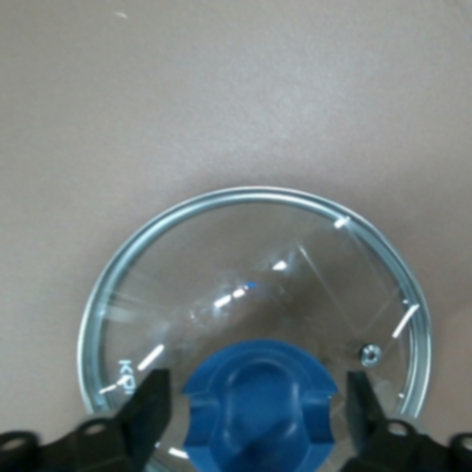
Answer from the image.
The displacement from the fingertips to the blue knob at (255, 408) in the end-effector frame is 1 millimetre to the left, 2 millimetres down and 15 millimetres back.
